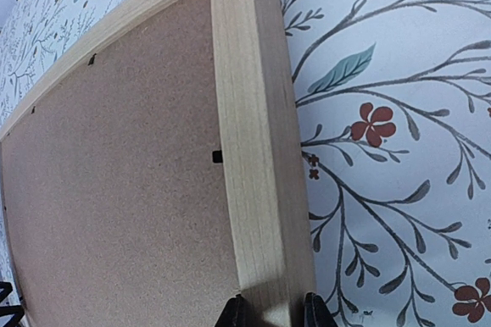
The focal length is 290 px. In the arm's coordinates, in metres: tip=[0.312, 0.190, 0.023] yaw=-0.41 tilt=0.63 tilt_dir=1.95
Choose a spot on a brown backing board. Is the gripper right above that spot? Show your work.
Brown backing board: at (114, 186)
Going straight down, the gripper lands at: (276, 310)
Error right in the picture: about -0.110 m
Error up in the picture: about 0.039 m
Picture right, in the arm's axes = (cos(yaw), sin(yaw)) = (cos(-0.41), sin(-0.41)) = (0.917, -0.399)
Picture up, in the arm's axes = (-sin(yaw), cos(yaw)) = (0.399, 0.917)
Move = error right * picture right + error up * picture up = -0.110 * (0.917, -0.399) + 0.039 * (0.399, 0.917) = (-0.085, 0.080) m
Goal = tip + move = (0.312, 0.190) + (-0.085, 0.080) = (0.227, 0.270) m
Distance to move = sqrt((-0.085)^2 + 0.080^2) = 0.117 m
Lined up (within 0.02 m)? 0.117 >= 0.02, so no
